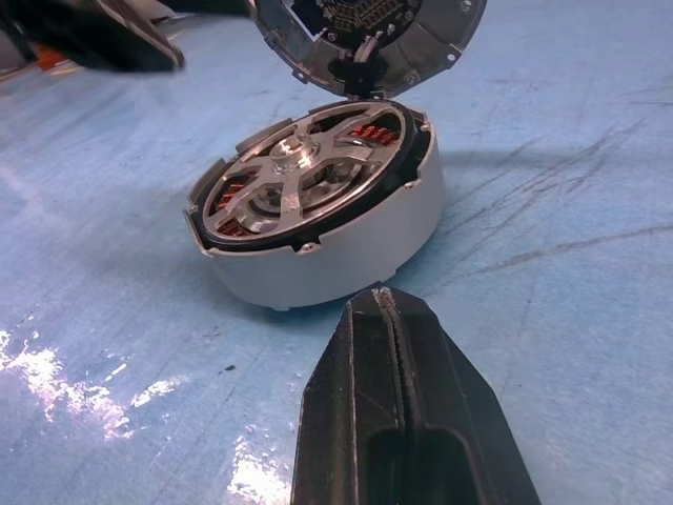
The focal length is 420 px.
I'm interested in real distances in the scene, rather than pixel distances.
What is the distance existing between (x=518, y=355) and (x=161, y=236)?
18.0 centimetres

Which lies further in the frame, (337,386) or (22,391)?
(22,391)

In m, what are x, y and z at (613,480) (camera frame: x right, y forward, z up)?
(0.059, 0.087, -0.048)

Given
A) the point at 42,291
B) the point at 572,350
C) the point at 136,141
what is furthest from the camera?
the point at 136,141

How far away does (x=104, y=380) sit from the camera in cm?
15.5

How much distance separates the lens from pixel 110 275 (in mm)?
208

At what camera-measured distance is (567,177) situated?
0.16 metres

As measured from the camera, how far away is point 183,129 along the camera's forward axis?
0.33 metres

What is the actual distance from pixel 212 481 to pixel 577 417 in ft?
0.31

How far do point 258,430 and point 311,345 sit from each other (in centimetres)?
3.1

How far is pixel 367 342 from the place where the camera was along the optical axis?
7.4 cm

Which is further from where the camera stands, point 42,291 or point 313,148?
point 42,291

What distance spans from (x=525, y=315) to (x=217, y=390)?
9.8 cm

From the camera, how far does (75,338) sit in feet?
0.59

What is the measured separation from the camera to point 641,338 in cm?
10.7

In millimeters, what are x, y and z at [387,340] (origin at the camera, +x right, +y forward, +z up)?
(10, 75, -16)

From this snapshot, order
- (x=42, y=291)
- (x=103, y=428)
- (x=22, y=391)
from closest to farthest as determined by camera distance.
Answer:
(x=103, y=428) → (x=22, y=391) → (x=42, y=291)

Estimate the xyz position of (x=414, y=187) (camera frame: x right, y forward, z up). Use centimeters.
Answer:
(2.4, 12.1, 1.9)

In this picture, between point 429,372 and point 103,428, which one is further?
point 103,428

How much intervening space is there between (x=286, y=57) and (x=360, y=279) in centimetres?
10.9

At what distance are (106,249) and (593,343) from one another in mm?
227

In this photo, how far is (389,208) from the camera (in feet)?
0.41

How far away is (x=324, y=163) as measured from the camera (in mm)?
138
